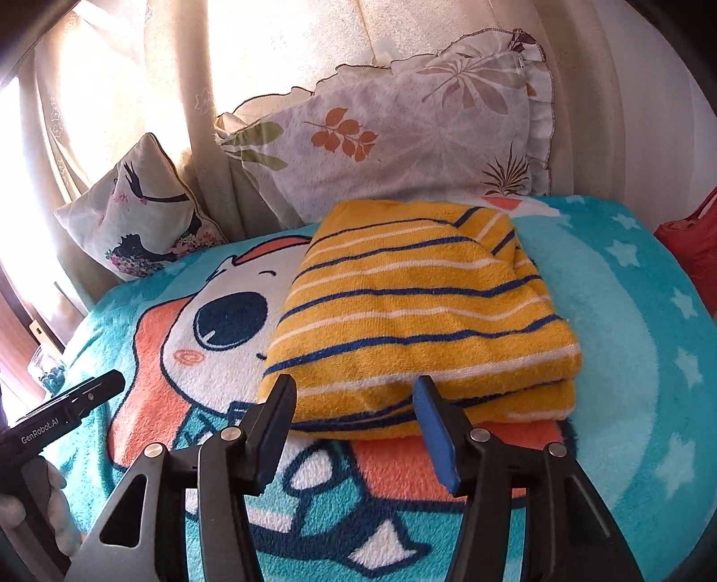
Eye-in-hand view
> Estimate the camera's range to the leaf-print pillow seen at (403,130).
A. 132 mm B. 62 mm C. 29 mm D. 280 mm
D
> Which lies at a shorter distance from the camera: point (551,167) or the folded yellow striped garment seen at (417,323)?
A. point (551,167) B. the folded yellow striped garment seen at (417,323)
B
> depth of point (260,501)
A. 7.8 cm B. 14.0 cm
B
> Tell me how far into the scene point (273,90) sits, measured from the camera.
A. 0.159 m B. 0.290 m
B
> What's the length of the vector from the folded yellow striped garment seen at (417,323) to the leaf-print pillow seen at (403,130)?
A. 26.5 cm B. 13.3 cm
A
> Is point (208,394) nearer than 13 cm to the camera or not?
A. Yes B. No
B
